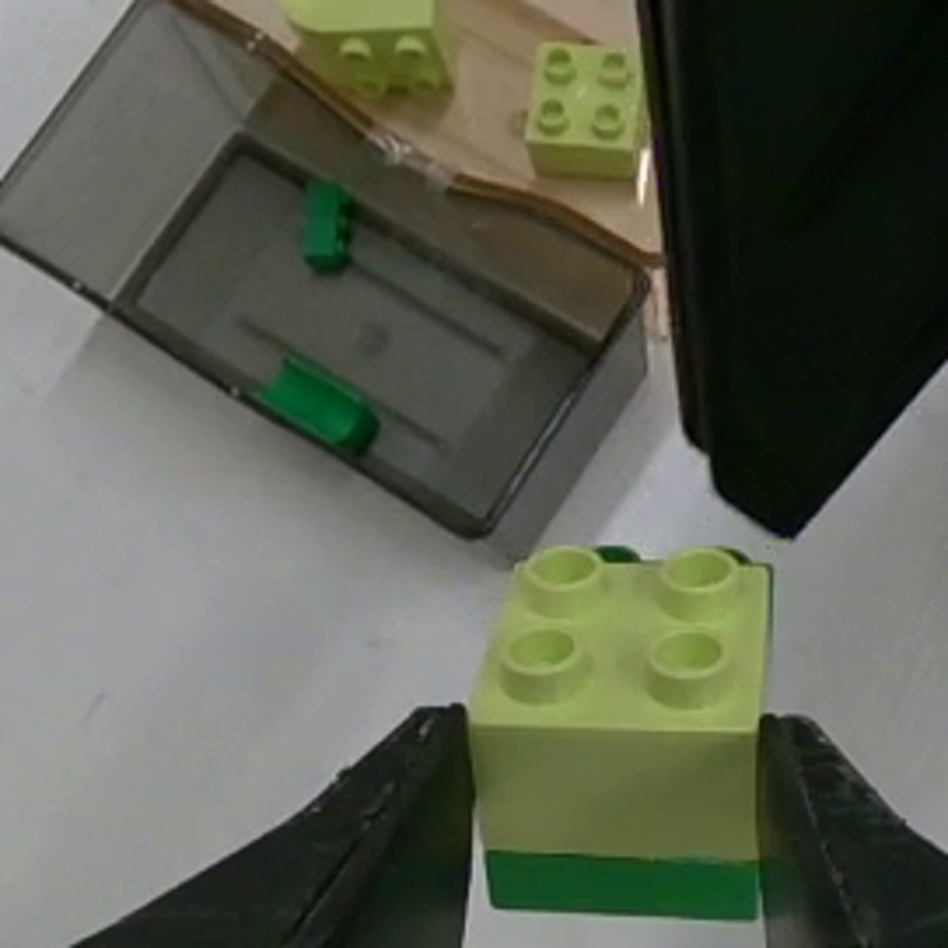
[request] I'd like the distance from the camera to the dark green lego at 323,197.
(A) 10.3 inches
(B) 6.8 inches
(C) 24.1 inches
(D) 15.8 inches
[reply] (D) 15.8 inches
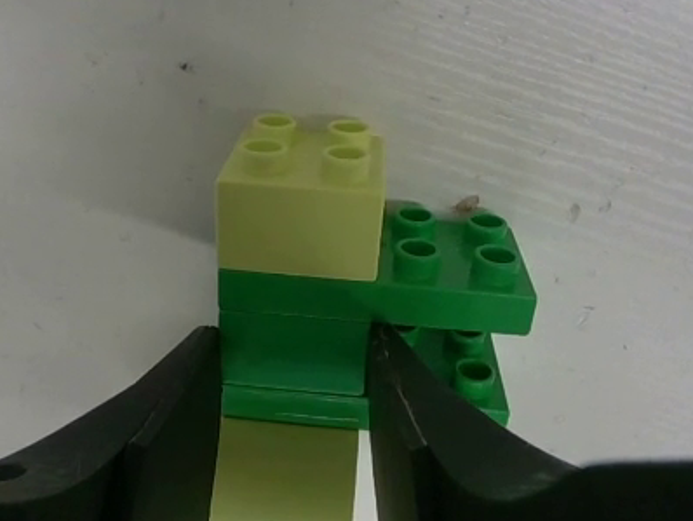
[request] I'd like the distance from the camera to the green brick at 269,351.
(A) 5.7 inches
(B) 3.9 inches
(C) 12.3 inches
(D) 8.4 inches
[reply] (A) 5.7 inches
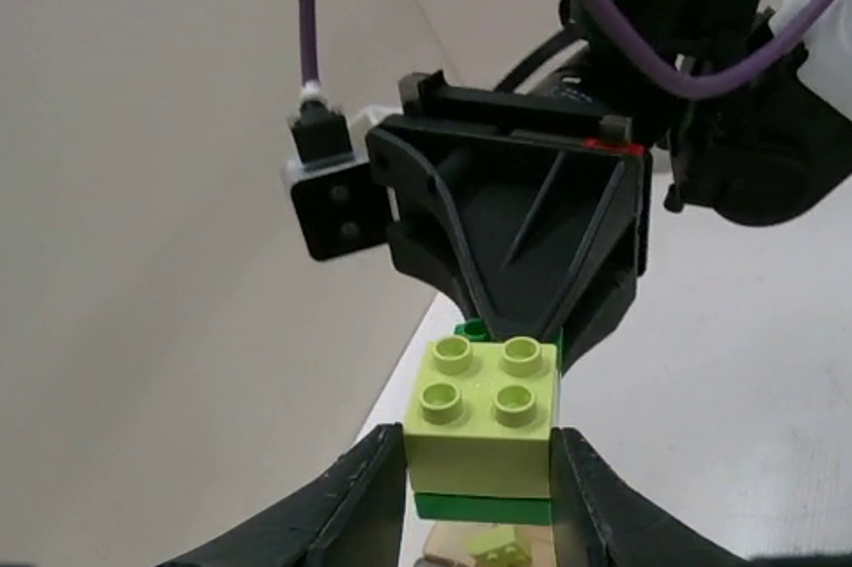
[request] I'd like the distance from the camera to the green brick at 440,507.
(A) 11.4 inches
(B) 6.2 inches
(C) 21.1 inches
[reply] (B) 6.2 inches
